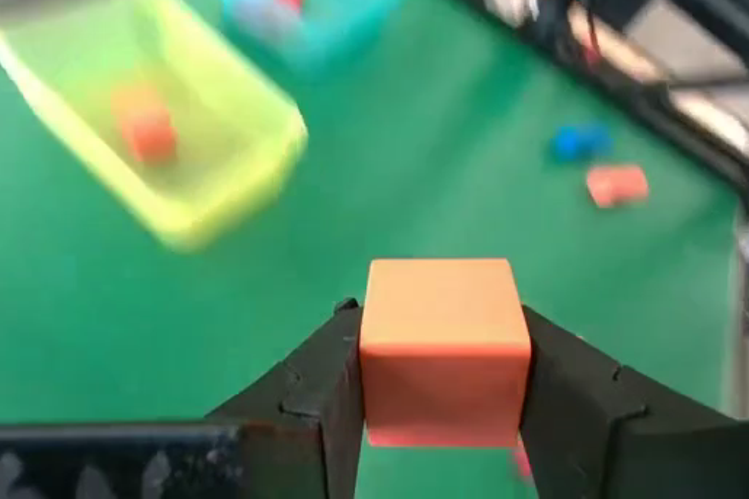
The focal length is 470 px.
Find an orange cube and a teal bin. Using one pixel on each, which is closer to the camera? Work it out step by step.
Orange cube: pixel (445, 346), depth ≈ 8.2 cm
Teal bin: pixel (317, 12), depth ≈ 51.6 cm
Comparison: 8.2 < 51.6
Answer: orange cube
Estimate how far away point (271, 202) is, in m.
0.38
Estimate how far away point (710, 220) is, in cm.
57.4
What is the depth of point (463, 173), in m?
0.47
